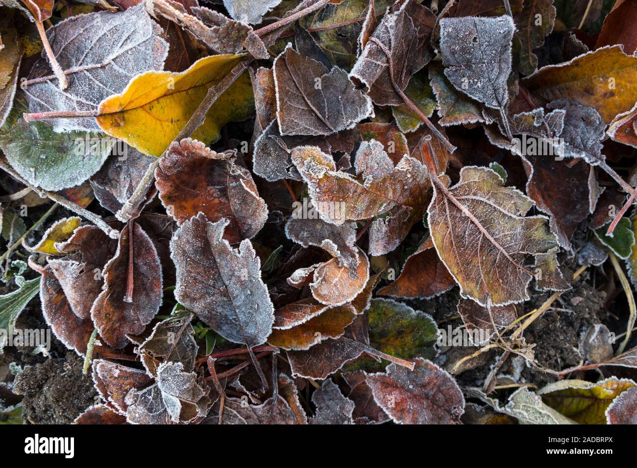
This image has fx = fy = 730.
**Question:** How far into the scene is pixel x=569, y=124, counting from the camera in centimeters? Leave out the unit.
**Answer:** 33.5

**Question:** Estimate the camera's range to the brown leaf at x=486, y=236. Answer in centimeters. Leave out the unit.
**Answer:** 31.9

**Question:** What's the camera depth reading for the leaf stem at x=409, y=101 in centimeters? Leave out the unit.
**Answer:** 32.3

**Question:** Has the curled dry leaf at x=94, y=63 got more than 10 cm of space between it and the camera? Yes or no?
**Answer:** Yes.

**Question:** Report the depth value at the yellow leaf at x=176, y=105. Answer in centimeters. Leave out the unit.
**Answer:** 31.0

